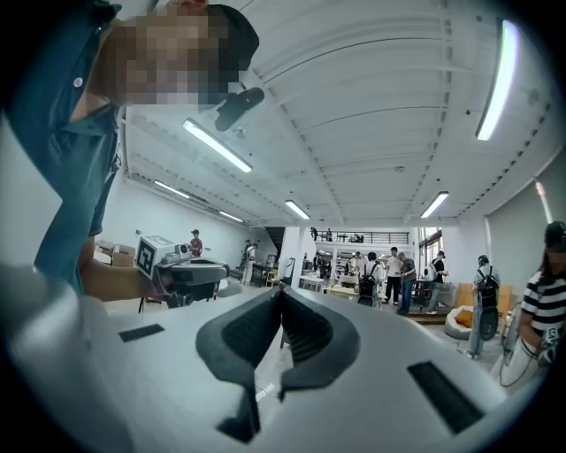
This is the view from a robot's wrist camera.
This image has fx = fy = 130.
In camera coordinates, the point at (272, 252) has a depth of 6.44 meters.
In camera coordinates, the point at (302, 237) has a depth of 5.00 meters.
In camera coordinates, the point at (305, 154) has a depth of 1.80 meters.
In camera coordinates, the point at (267, 260) has a depth of 6.14 meters.
In camera coordinates, the point at (313, 165) has a depth of 2.03 meters.
In camera coordinates, the point at (276, 344) has a depth of 1.51 meters.
